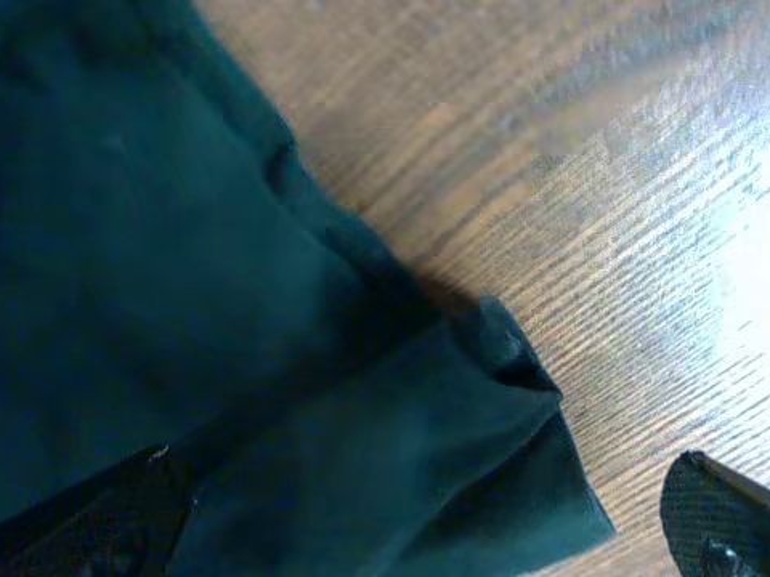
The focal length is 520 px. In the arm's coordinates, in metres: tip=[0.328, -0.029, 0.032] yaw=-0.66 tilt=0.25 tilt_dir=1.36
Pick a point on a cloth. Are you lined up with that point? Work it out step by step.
Cloth: at (151, 279)
Where the gripper would land: (441, 391)
Offset right in the picture ≈ -0.077 m
Offset up in the picture ≈ 0.026 m
Picture right, in the arm's axes = (cos(yaw), sin(yaw)) = (cos(-0.66), sin(-0.66)) = (0.790, -0.613)
Picture up, in the arm's axes = (-sin(yaw), cos(yaw)) = (0.613, 0.790)
Move = offset right × picture right + offset up × picture up = -0.077 × (0.790, -0.613) + 0.026 × (0.613, 0.790) = (-0.045, 0.068) m
Goal = tip + move = (0.328, -0.029) + (-0.045, 0.068) = (0.283, 0.039) m
Distance to move = √((-0.045)² + 0.068²) = 0.082 m
Lined up (within 0.02 m)? 0.082 ≥ 0.02, so no
